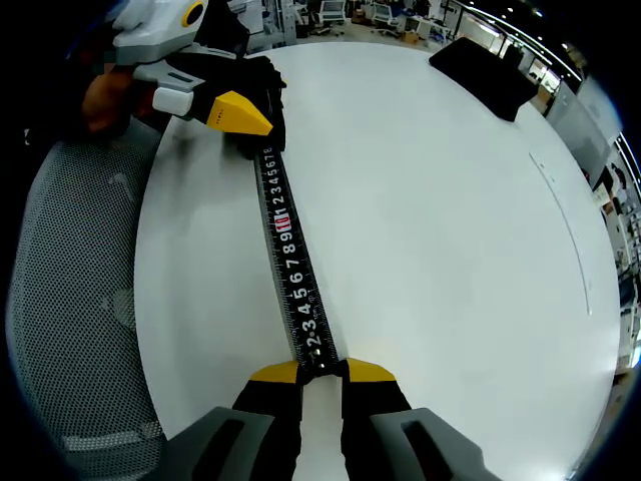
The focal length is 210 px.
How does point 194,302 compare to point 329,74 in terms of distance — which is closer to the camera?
point 194,302

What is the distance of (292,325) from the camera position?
11.4 cm

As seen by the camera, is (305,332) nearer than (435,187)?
Yes

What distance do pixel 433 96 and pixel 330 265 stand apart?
12.09 inches

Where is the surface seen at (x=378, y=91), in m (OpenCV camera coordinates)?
(0.076, -0.220, 0.217)

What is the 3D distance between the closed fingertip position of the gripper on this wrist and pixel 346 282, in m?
0.048

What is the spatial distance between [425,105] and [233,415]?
0.346 m

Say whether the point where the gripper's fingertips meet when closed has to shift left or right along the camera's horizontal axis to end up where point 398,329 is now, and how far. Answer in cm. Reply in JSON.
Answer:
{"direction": "right", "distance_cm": 4.8}

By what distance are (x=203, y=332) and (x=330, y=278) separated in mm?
101

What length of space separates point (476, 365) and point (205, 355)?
20.8 cm

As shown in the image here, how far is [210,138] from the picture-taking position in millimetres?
193

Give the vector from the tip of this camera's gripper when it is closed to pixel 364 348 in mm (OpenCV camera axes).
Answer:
(24, -1, 2)

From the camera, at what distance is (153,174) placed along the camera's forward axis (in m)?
0.183

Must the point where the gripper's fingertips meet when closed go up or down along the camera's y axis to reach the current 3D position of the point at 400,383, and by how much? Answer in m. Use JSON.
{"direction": "down", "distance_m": 0.026}

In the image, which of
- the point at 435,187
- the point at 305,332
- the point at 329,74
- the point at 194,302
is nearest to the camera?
the point at 305,332

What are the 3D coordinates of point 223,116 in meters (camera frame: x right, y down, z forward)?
(-0.072, -0.101, 0.120)

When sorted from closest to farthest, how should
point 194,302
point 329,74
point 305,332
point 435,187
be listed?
1. point 305,332
2. point 194,302
3. point 435,187
4. point 329,74

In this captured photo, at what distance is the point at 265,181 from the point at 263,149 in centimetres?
4.0

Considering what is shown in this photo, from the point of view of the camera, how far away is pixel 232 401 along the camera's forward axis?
11.5 cm

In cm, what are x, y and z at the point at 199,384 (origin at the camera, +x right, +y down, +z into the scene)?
(-9.1, 9.6, 11.7)

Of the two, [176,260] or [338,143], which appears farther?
[338,143]

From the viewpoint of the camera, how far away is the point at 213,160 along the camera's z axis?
0.591ft

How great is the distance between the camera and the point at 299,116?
196 mm

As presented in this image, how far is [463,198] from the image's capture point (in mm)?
164

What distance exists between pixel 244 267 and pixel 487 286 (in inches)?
7.73

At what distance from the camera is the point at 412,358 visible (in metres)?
0.125

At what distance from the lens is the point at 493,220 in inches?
6.21
